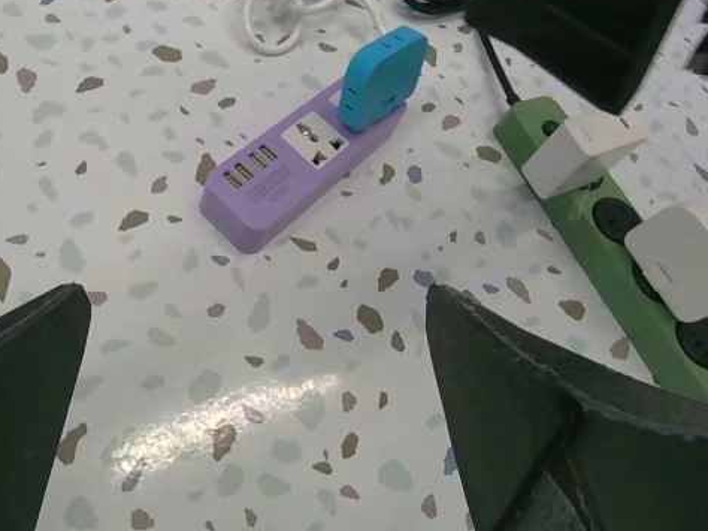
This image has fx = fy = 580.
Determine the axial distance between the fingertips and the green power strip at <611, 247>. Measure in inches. 6.0 in.
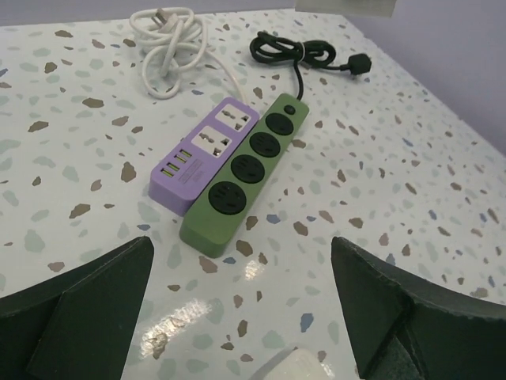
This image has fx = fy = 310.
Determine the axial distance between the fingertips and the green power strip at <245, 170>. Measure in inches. 5.8 in.
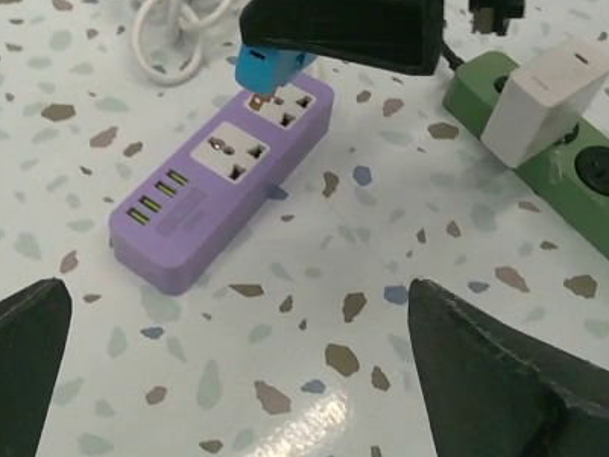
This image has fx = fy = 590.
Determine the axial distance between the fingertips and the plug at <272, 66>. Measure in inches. 4.7 in.
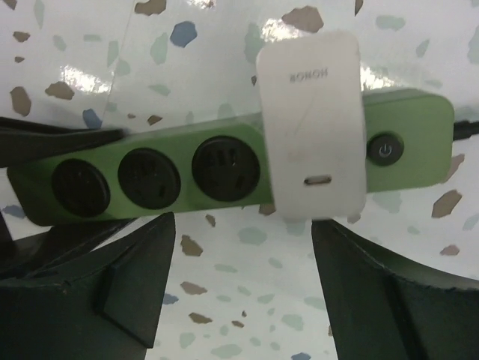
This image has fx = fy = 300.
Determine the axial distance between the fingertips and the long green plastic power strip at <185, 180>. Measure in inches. 0.9 in.
